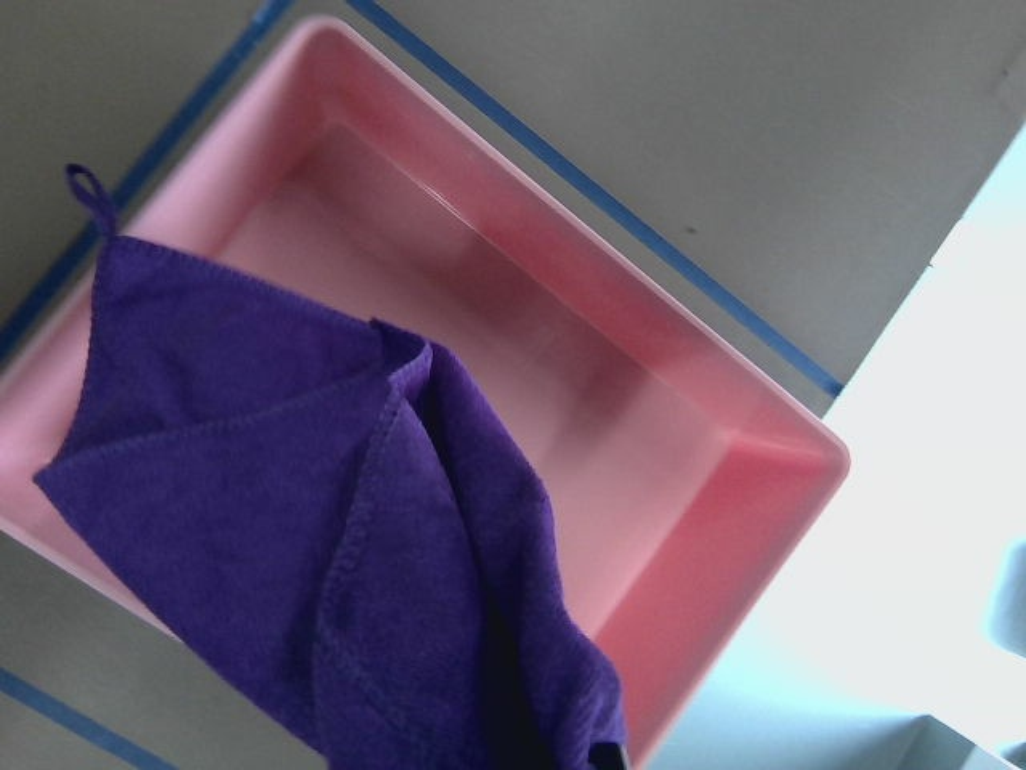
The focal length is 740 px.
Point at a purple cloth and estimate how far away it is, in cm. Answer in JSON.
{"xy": [329, 592], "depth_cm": 18.5}
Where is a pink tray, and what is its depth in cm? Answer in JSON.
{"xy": [337, 183], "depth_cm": 40.1}
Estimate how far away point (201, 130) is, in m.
0.391
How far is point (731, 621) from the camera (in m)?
0.359
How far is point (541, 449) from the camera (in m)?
0.426
